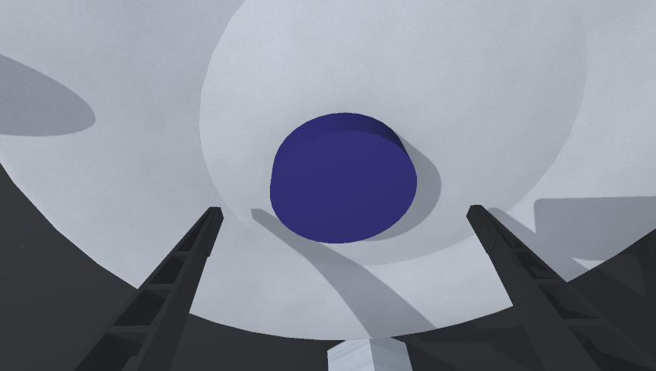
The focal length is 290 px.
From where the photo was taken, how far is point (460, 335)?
25.7 cm

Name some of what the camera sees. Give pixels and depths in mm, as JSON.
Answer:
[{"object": "plate", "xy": [251, 73], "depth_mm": 98}, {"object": "cap", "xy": [342, 178], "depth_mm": 111}]

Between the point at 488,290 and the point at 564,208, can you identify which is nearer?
the point at 564,208

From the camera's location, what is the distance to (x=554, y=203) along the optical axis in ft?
0.470

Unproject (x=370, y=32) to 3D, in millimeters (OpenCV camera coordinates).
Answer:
(14, -49, 92)

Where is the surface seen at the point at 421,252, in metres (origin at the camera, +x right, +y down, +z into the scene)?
(0.055, 0.039, 0.168)

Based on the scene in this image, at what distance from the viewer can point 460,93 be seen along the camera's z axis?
0.108m

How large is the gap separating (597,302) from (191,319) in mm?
318

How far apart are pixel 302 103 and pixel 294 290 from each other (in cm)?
11.4

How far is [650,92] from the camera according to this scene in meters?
0.106

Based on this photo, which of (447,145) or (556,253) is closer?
(447,145)

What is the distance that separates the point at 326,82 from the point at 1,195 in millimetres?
151

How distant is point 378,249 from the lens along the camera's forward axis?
16.3cm

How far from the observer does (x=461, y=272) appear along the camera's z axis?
173mm

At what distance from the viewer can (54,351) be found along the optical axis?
0.223 meters

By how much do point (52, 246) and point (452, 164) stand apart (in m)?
0.204

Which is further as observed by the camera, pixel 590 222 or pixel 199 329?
pixel 199 329

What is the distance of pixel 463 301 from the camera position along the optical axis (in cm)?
18.1
